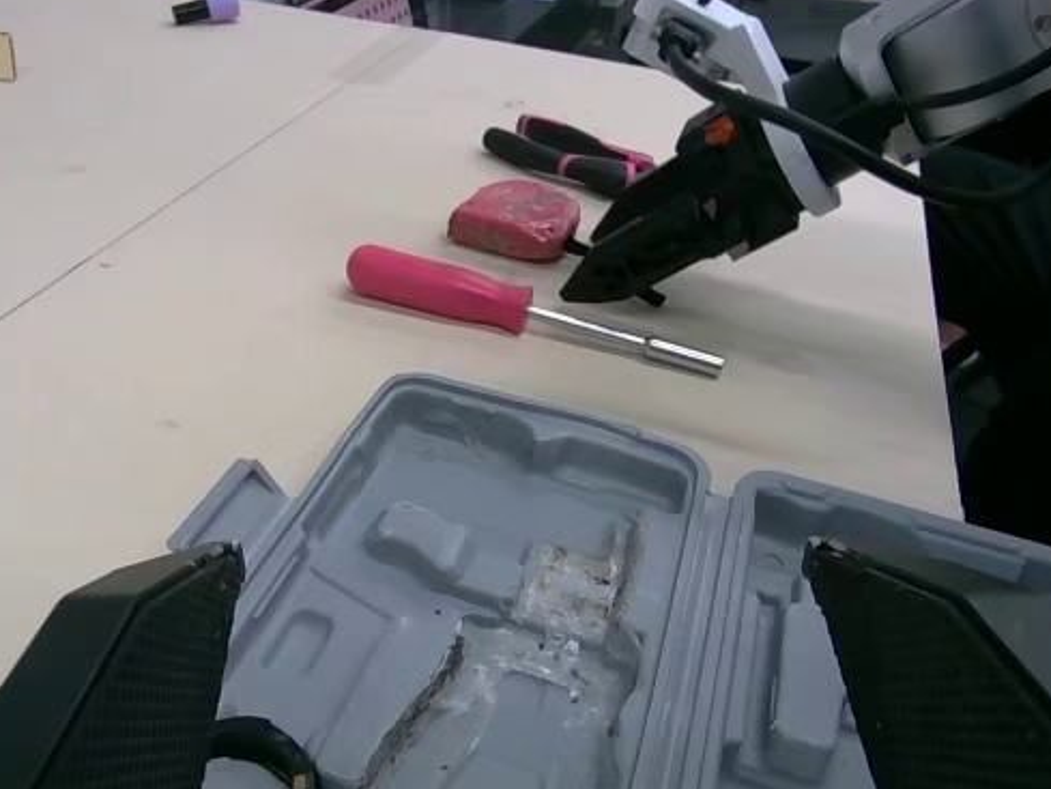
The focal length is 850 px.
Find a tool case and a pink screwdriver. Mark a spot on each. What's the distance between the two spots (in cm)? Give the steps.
Tool case: at (546, 658), depth ≈ 24.1 cm
Pink screwdriver: at (390, 276), depth ≈ 38.3 cm
Gap in the image plane ≈ 15.7 cm
Depth gap = 38.3 − 24.1 = 14.2 cm
Distance = √(gap in the image plane² + depth gap²) = √(15.7² + 14.2²) = 21.2 cm
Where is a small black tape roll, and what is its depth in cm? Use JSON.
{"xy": [241, 738], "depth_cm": 20.7}
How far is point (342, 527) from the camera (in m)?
0.271
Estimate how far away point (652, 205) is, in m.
0.378
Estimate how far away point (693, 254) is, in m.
0.367
